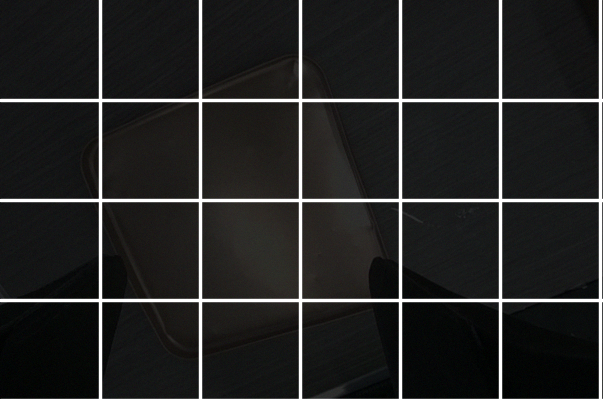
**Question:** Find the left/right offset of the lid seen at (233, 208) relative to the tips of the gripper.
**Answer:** 1.2 centimeters left

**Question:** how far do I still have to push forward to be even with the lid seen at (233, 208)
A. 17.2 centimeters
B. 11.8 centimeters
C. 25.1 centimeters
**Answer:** B

